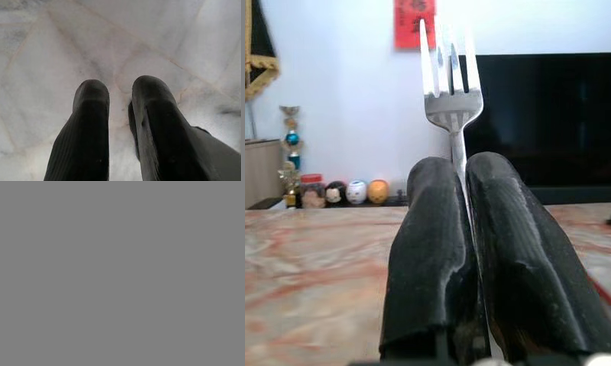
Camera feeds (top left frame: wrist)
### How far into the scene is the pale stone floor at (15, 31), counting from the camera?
64 cm

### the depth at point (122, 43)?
64 cm

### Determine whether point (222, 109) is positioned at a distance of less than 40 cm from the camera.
no

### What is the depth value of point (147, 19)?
64 cm

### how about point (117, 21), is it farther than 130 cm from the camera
no

